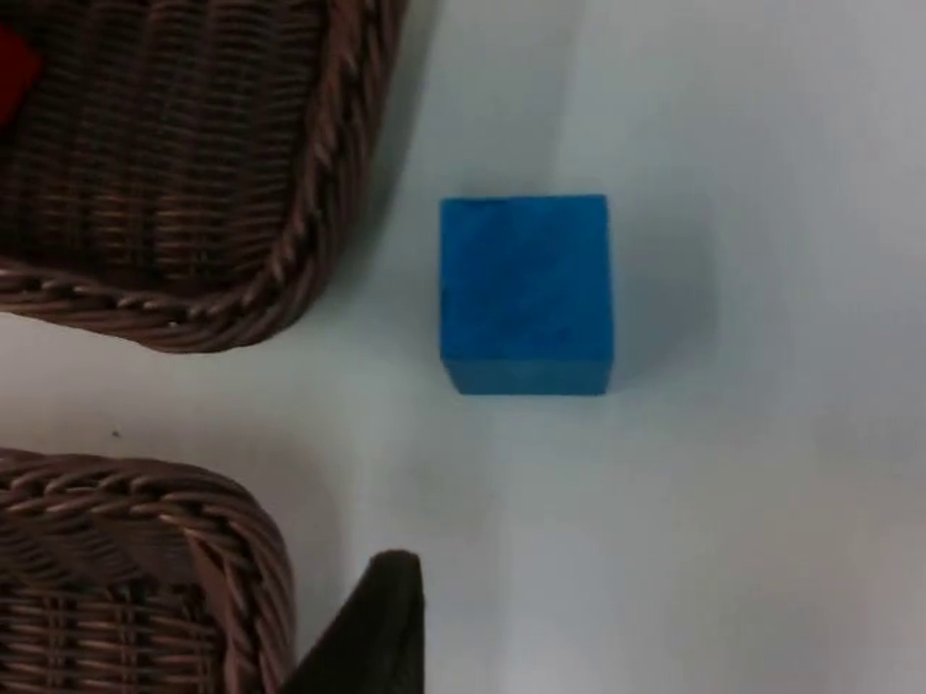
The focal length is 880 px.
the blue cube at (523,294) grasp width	4.9 cm.
